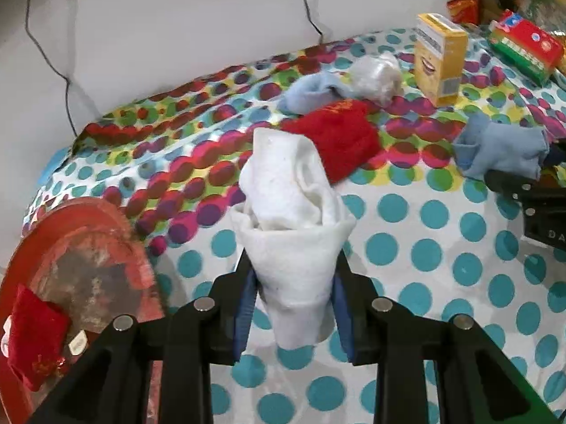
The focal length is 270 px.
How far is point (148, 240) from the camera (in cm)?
22.7
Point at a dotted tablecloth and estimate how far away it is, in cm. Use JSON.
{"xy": [431, 272], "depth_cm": 16.4}
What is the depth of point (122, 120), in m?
0.329
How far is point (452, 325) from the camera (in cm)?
6.1
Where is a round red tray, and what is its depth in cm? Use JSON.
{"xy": [73, 250], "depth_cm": 23.6}
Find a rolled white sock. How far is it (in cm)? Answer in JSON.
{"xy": [292, 200], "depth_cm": 9.8}
